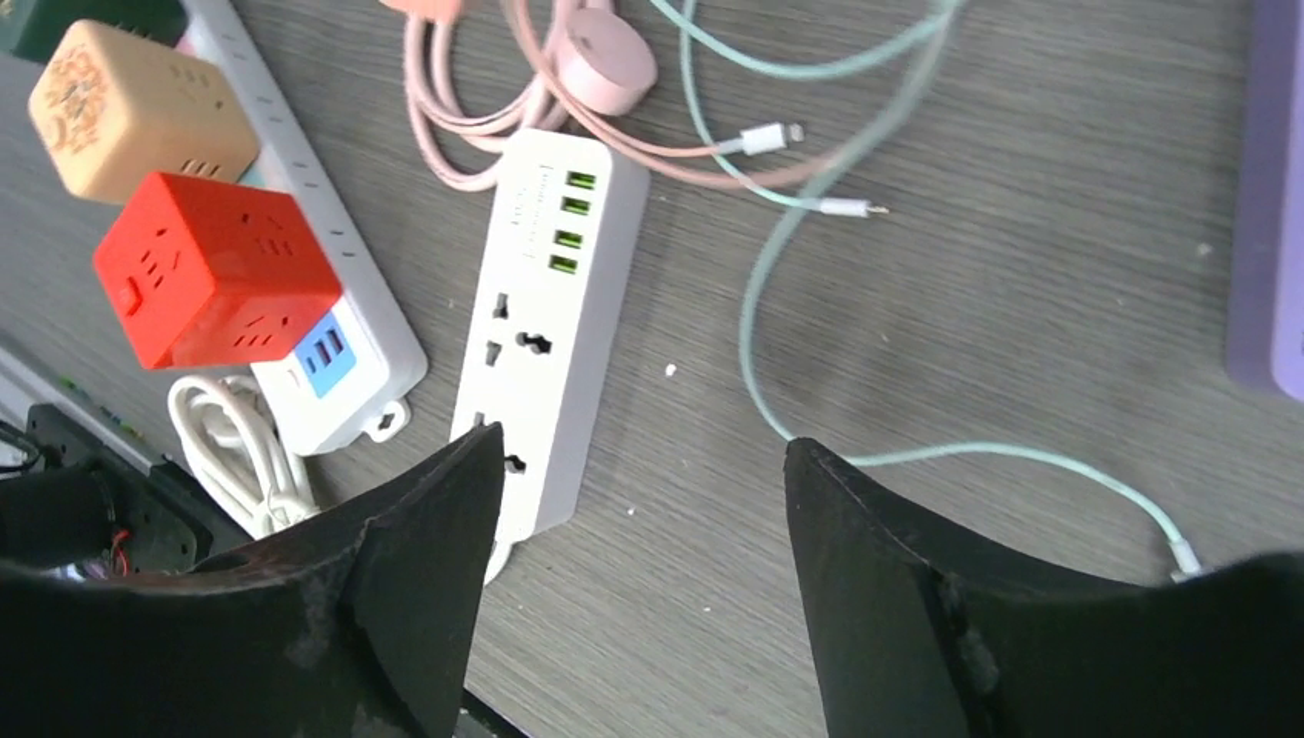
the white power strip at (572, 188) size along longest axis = 15.9 centimetres
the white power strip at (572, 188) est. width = 5.7 centimetres
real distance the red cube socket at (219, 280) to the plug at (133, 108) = 8.6 centimetres
